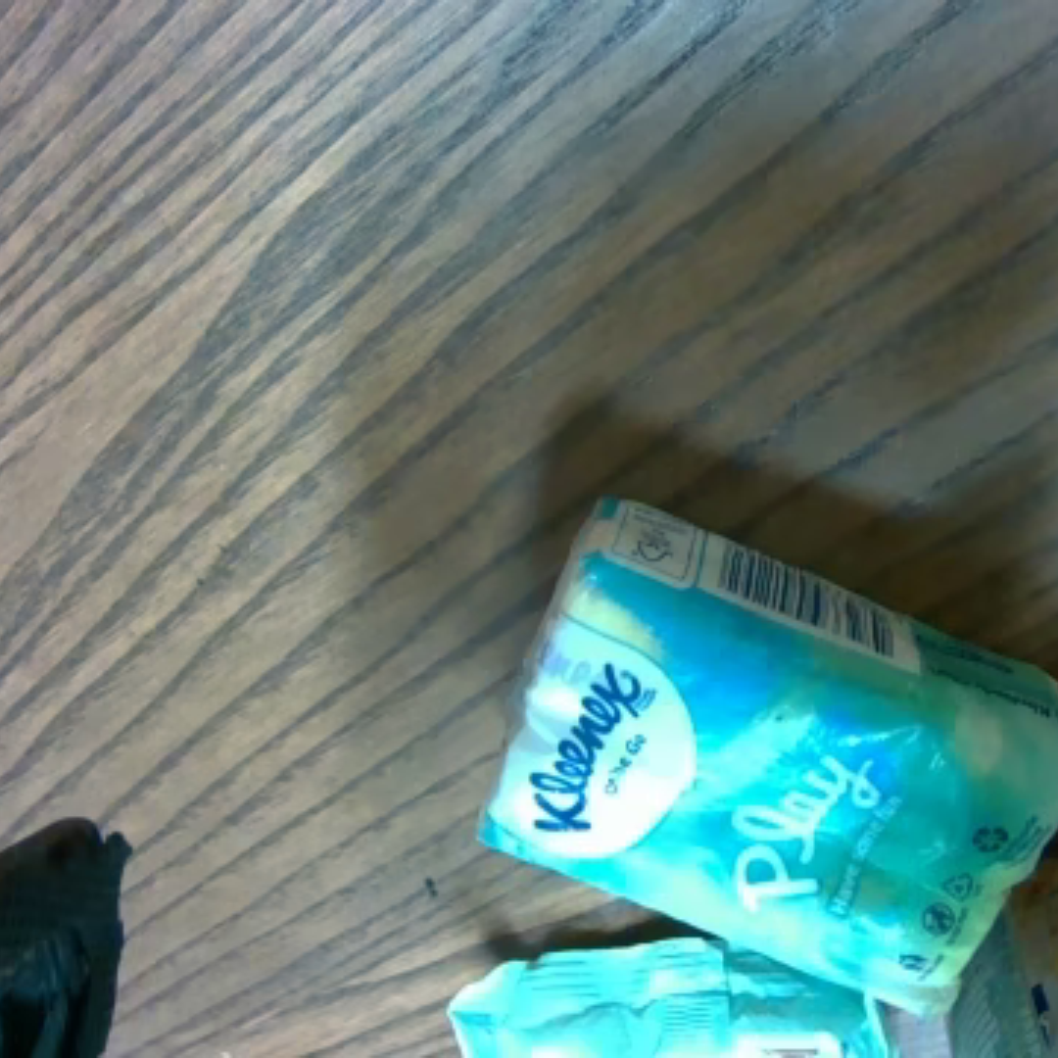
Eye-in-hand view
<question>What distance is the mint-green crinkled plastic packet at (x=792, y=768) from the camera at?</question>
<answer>5.0 in.</answer>
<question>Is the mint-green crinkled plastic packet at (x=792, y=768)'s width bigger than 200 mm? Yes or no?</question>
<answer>No.</answer>
